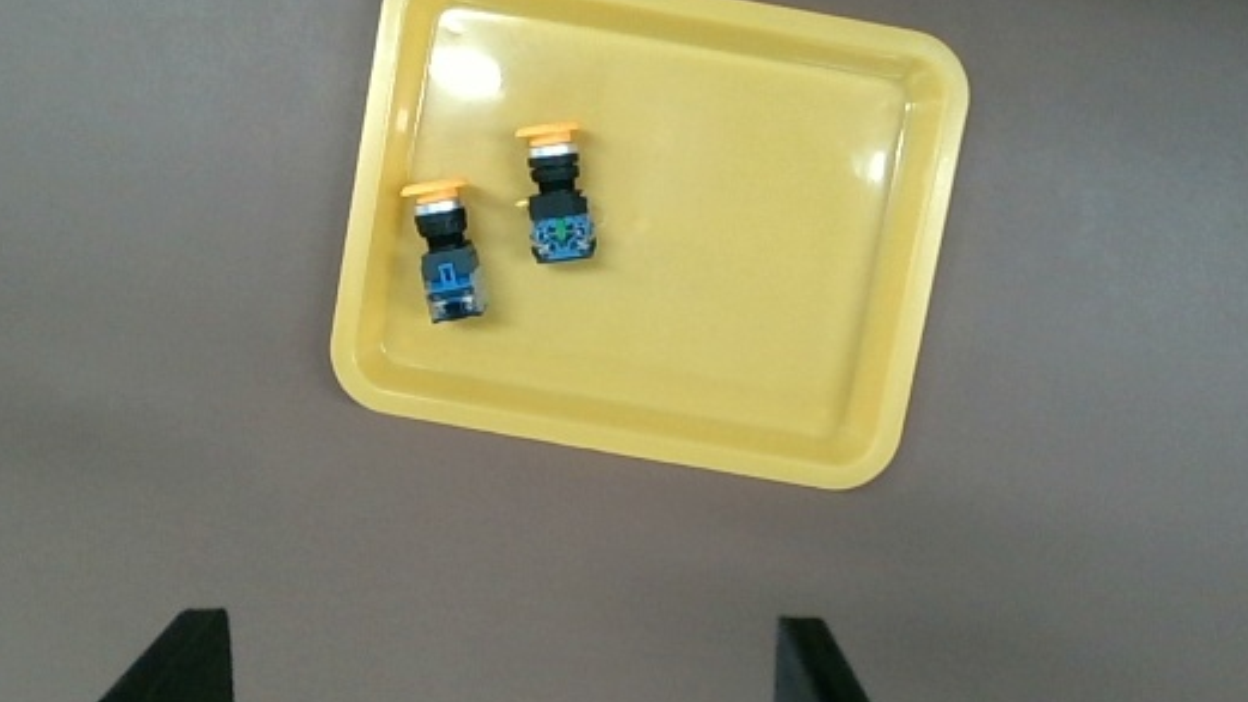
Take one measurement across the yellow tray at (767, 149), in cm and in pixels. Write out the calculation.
Physical size ≈ 33.5 cm
Edges: (357, 170), (933, 270)
Size in pixels = sqrt((933 - 357)^2 + (270 - 170)^2) = 585 px
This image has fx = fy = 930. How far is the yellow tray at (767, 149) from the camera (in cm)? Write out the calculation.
Depth = focal length * physical size / size in pixels = 930 * 33.5 / 585 = 53.3 cm
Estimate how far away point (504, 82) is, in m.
0.548
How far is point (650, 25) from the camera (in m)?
0.535
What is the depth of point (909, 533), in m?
0.565
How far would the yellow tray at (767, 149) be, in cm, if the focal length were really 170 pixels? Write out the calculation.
Depth = focal length * physical size / size in pixels = 170 * 33.5 / 585 = 9.7 cm
